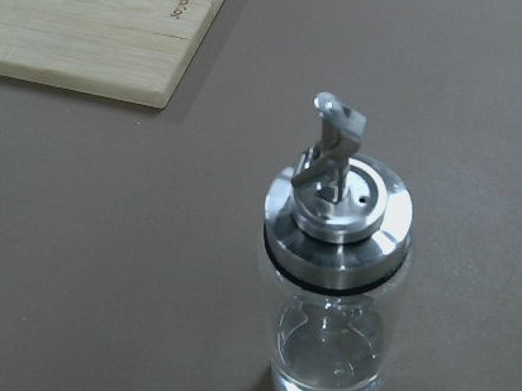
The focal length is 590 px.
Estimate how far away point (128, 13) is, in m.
0.492
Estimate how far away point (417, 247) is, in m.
0.380
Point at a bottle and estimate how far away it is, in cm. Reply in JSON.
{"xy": [337, 235], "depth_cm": 18.8}
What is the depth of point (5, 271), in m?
0.378
